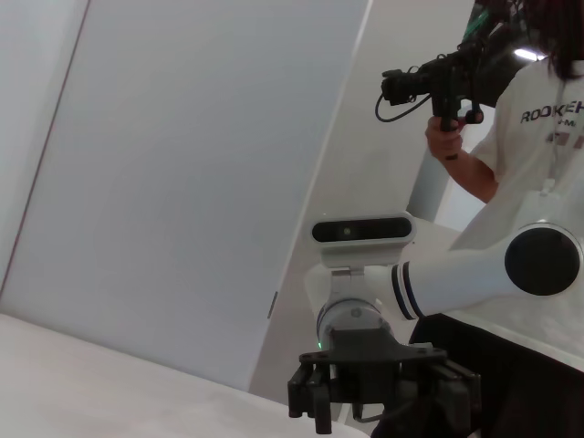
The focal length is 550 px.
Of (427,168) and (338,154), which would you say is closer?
(338,154)

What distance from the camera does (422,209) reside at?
93.28 inches

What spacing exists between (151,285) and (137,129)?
232 mm

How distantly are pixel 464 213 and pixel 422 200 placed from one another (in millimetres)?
196

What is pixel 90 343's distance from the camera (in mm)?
824

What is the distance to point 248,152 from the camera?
2.683 ft

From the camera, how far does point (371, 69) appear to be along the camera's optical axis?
6.108 ft

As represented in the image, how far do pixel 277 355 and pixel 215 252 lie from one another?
3.238 ft

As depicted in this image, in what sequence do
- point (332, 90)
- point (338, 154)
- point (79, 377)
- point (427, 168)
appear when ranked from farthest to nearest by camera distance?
point (427, 168) → point (338, 154) → point (332, 90) → point (79, 377)

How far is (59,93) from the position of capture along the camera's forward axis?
818mm

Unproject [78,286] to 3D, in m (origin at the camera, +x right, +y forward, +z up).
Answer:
(-0.306, 0.828, -0.095)

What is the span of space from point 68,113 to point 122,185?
13.0 centimetres

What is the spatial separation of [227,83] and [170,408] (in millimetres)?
454

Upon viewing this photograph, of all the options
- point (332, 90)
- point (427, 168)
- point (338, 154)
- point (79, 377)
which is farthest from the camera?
point (427, 168)

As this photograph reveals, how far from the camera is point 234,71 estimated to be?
2.672 feet

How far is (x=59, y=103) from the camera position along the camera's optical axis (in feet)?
2.688

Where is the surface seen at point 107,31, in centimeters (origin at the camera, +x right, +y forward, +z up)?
(-26.0, 81.8, 27.8)

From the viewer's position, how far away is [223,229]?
824 mm

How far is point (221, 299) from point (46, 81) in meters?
0.392

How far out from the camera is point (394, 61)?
1.857 metres

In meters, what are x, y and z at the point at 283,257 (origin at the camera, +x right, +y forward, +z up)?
(-0.004, 0.827, -0.054)

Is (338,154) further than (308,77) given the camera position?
Yes

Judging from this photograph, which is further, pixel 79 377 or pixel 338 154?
pixel 338 154
